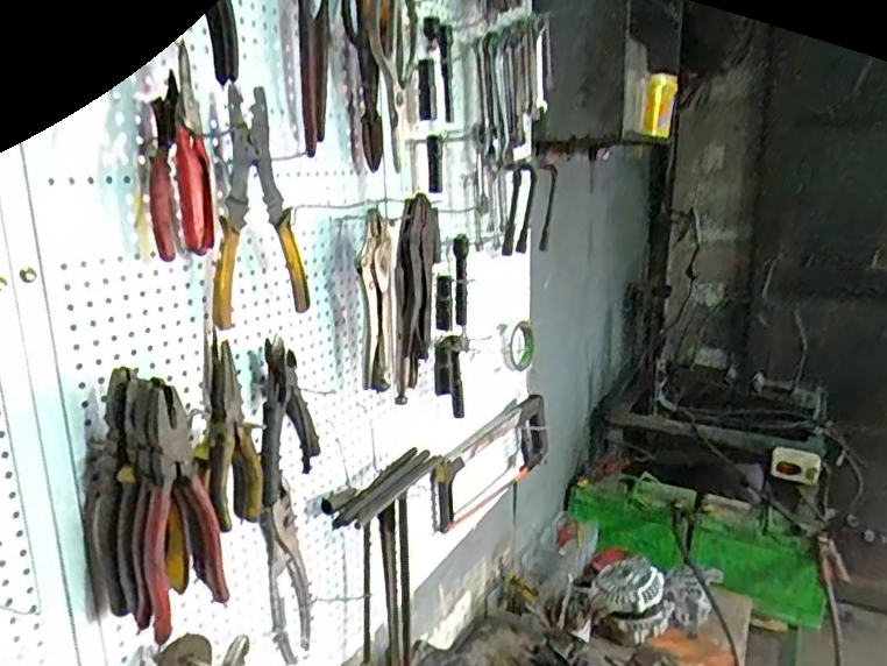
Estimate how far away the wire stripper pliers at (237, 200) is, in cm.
65.8
